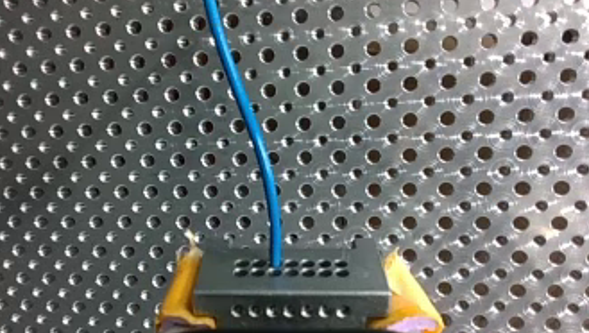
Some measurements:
which of the point at (557, 106) and the point at (8, 77) does the camera see from farther away
Format: JSON
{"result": "point at (8, 77)"}
Along the viewing direction, how far away is the point at (178, 206)? Measure in centimeters. Format: JSON
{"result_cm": 33.9}
Is the point at (563, 233) nearer the camera than the point at (101, 213), or is it the reverse? Format: JSON
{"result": "point at (563, 233)"}
